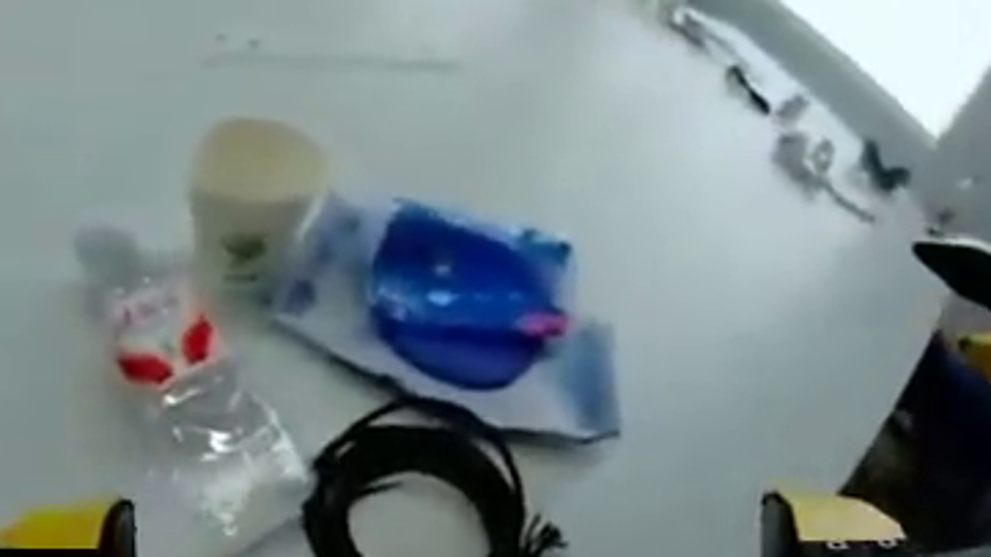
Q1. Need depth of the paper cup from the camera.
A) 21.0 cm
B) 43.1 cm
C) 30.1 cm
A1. C

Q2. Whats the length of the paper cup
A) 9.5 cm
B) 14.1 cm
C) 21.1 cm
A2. A

